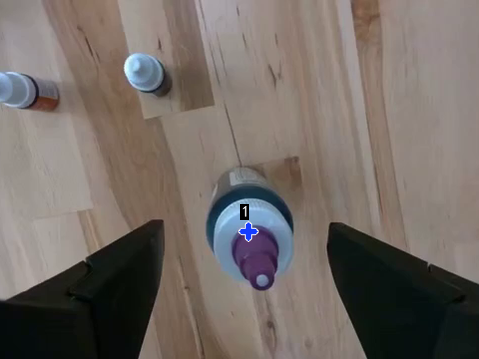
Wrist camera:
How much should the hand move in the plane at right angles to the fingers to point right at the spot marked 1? You point straight at the spot marked 1 after moving 0.2 cm to the left and 0.6 cm up.
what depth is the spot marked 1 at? Along the camera's viewing axis, the spot marked 1 is 10.1 cm out.
